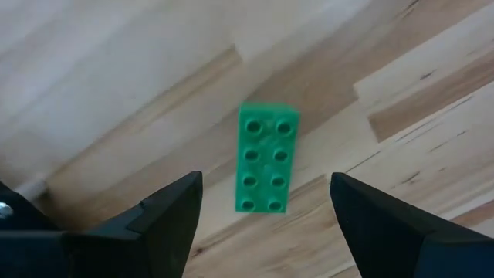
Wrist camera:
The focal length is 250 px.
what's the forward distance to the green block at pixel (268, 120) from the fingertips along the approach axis 2.8 cm from the fingertips.
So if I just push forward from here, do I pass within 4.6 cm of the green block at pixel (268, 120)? yes
